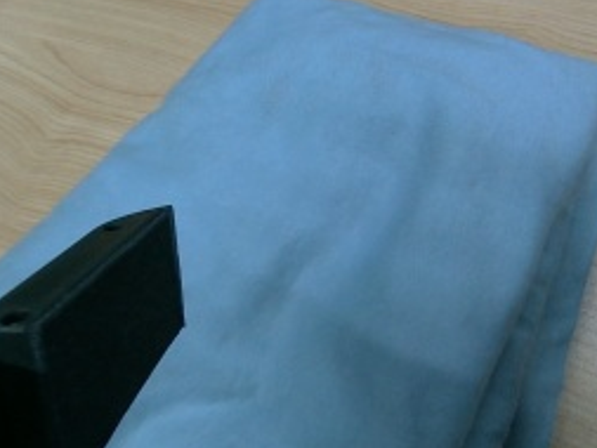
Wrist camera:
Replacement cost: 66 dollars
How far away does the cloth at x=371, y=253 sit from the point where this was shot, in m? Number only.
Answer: 0.137
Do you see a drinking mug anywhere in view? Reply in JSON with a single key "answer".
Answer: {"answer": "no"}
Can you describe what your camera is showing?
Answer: A folded light blue cloth lies on a surface with a pale wood grain, and a black part, probably of my gripper, juts in at the lower left.
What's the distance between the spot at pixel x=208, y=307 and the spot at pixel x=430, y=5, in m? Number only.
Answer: 0.164
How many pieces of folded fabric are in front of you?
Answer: Just one
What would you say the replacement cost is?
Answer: The replacement cost is 66 dollars.
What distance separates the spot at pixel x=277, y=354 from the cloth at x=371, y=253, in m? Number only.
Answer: 0.038
